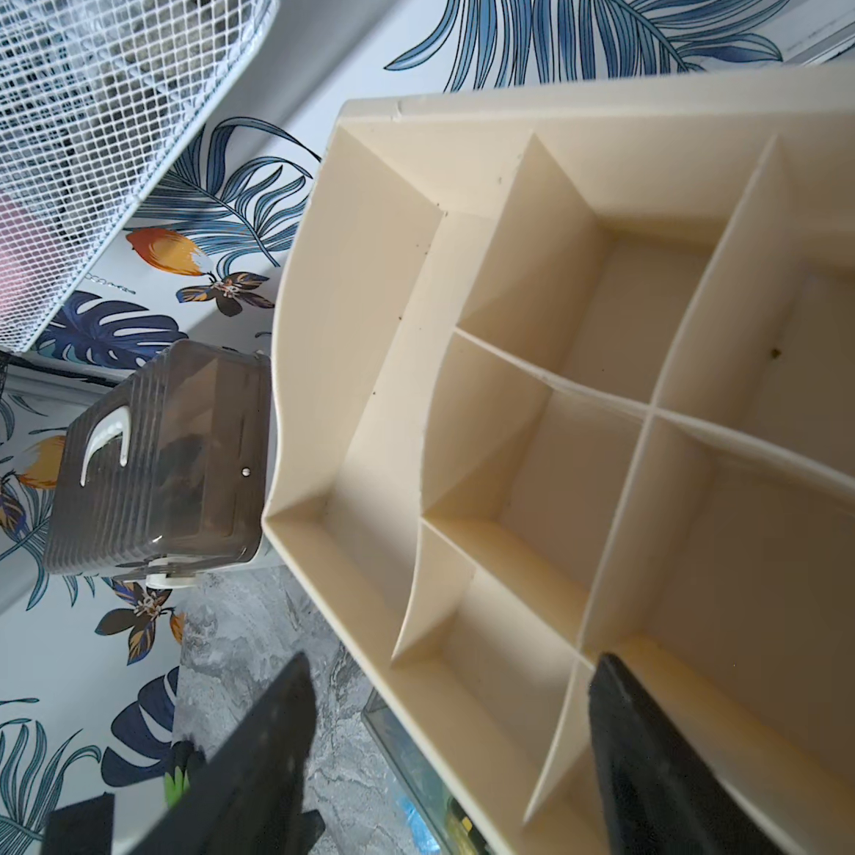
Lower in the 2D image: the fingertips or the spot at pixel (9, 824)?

the spot at pixel (9, 824)

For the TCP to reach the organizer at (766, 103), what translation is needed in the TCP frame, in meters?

0.05 m right, then 0.09 m up, then 0.03 m forward

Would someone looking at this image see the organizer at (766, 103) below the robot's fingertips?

no

